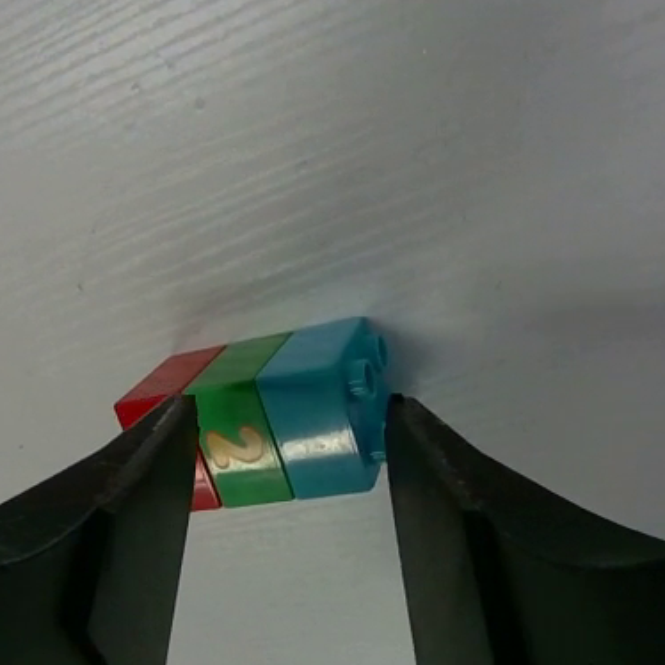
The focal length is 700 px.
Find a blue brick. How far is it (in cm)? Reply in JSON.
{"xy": [324, 392], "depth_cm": 15.0}
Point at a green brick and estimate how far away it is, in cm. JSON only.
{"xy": [237, 441], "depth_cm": 16.0}
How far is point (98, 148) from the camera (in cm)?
18.2
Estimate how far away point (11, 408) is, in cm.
22.0
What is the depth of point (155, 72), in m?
0.171
